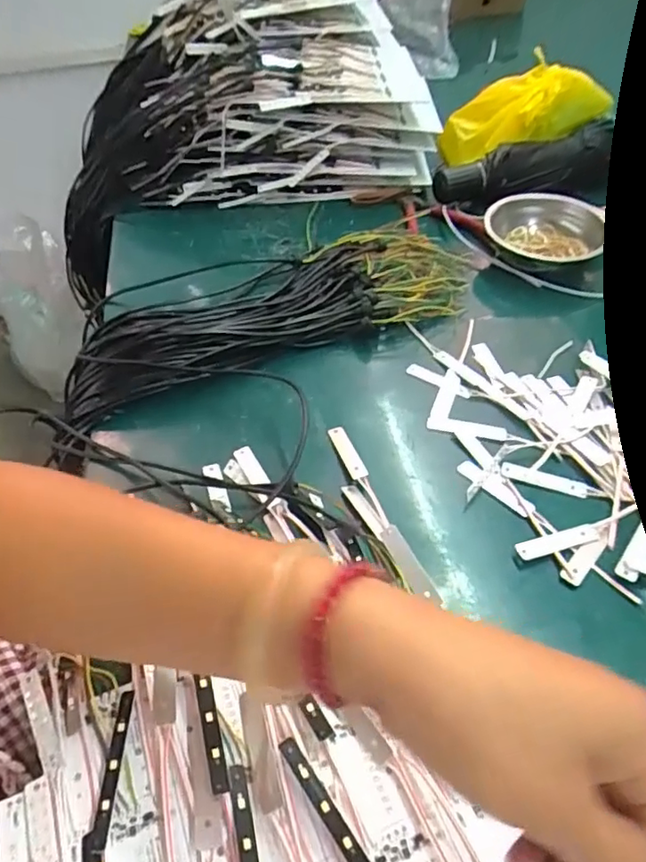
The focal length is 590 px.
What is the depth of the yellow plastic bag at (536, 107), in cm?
74.0
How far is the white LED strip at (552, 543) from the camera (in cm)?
39.3
